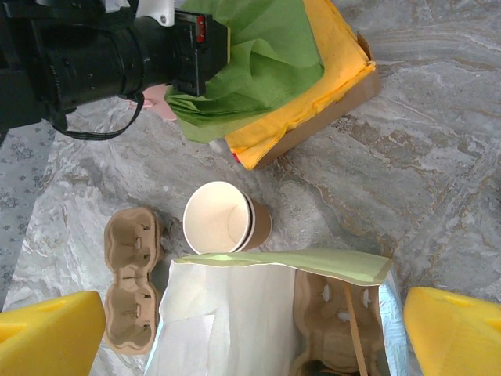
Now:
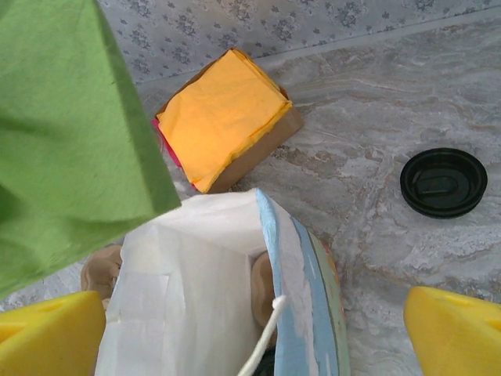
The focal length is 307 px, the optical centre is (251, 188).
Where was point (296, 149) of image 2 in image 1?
[365, 122]
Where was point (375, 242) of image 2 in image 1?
[451, 259]
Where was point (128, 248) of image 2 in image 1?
[170, 295]
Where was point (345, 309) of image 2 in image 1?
hidden
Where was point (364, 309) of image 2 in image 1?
hidden
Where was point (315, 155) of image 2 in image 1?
[389, 135]
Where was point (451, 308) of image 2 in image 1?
on the gripper
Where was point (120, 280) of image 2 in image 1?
[158, 341]
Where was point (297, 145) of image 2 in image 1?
[367, 117]
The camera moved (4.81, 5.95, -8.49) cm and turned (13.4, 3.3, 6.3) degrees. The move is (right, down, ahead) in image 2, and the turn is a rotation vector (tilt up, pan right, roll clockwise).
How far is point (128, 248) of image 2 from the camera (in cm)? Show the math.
In image 1: (170, 295)
Lens distortion: small
Without the rotation = (170, 295) rotated by (-13.4, -3.3, -6.3) degrees = (158, 398)
Parallax in y = 398 - 248 = 150 px
Pixels from centre = 398 - 188 = 210 px
Depth = (focal length * move down - pixels from centre * move ahead) / parallax = (307 * 5.95 - 210 * (-8.49)) / 150 = (1826.65 - (-1782.9)) / 150 = 3609.55 / 150 = 24.1 cm
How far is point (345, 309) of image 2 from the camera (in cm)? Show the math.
In image 1: hidden, so can't triangulate
Estimated depth ~ 39.4 cm
